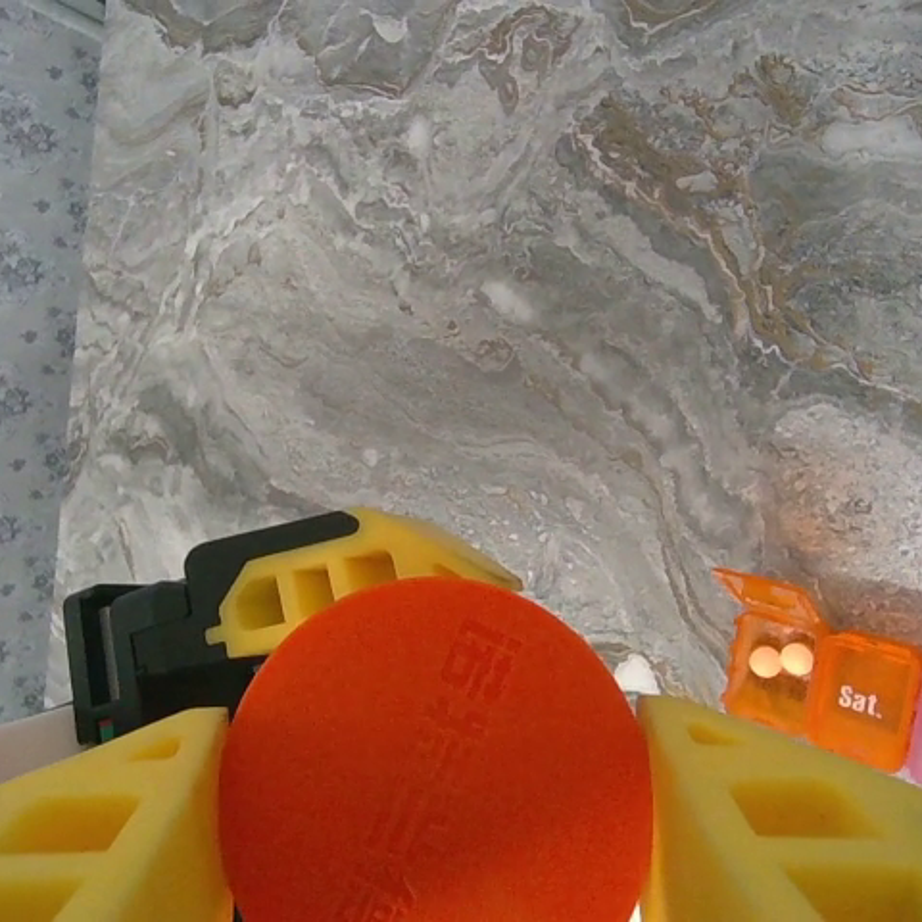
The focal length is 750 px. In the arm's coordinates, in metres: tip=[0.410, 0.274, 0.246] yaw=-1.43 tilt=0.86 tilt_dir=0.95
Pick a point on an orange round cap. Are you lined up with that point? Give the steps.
Orange round cap: at (438, 759)
Spot straight below the gripper: (429, 745)
Offset right in the picture ≈ 0.010 m
Offset up in the picture ≈ 0.002 m
Picture right, in the arm's axes = (cos(yaw), sin(yaw)) = (cos(-1.43), sin(-1.43)) = (0.140, -0.990)
Picture up, in the arm's axes = (-sin(yaw), cos(yaw)) = (0.990, 0.140)
Move = offset right × picture right + offset up × picture up = 0.010 × (0.140, -0.990) + 0.002 × (0.990, 0.140) = (0.003, -0.010) m
Goal = tip + move = (0.410, 0.274) + (0.003, -0.010) = (0.413, 0.264) m
Length of the move = √(0.003² + (-0.010)²) = 0.010 m
Lined up (within 0.02 m)? 0.010 < 0.02, so yes
